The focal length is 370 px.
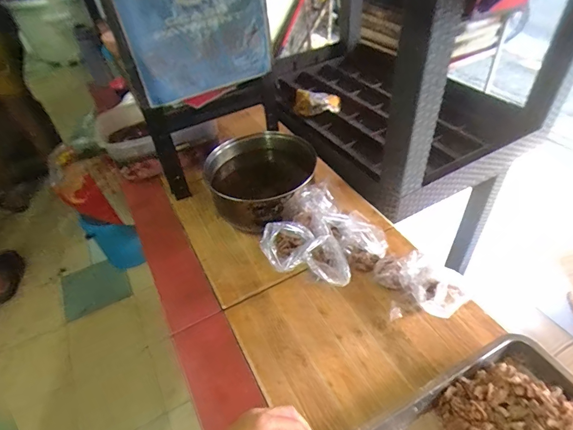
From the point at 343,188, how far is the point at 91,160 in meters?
1.05

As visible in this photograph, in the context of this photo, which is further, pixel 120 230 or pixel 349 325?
pixel 120 230

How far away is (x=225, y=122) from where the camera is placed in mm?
1145

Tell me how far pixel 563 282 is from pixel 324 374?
1.21 meters

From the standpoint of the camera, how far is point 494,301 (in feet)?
4.72

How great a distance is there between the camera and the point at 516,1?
1344 millimetres

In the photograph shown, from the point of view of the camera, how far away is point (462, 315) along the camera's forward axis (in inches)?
24.95

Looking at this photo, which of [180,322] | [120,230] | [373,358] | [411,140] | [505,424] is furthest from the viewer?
[120,230]

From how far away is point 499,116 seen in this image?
3.834 ft

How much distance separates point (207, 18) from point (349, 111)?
2.329 ft

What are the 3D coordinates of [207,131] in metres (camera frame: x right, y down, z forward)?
(-0.193, -0.206, 0.900)

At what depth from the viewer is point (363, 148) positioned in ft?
3.65

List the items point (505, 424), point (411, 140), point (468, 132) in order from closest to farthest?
point (505, 424), point (411, 140), point (468, 132)

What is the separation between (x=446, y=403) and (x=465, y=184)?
2.081 feet

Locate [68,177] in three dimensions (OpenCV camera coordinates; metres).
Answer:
(-0.819, -0.140, 1.376)

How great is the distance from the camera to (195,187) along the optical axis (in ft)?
3.14

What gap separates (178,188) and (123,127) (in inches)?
10.81

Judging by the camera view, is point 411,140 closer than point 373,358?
No

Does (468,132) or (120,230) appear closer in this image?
(468,132)

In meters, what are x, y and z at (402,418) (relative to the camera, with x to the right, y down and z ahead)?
(0.161, 0.281, 0.506)

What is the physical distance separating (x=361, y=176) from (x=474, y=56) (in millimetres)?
887

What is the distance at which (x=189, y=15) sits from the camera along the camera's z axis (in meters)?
0.66

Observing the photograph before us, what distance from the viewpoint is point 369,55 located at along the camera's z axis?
146.1 centimetres
